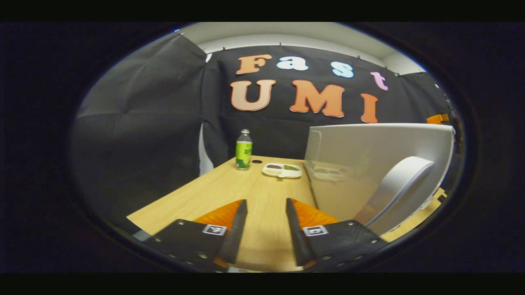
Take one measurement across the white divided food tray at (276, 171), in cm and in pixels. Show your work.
Actual size ≈ 18.6 cm
Opposite edges: (263, 168), (302, 173)
Size in the image = √((302 − 263)² + (173 − 168)²) = 39 px
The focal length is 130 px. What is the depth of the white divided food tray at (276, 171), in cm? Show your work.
Depth = focal length × actual size ÷ size in the image = 130 × 18.6 ÷ 39 = 62.0 cm
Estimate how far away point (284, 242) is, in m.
0.18
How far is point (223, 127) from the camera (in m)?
1.01
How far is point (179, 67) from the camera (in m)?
0.62
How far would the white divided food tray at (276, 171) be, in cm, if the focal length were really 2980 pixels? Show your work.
Depth = focal length × actual size ÷ size in the image = 2980 × 18.6 ÷ 39 = 1421.2 cm
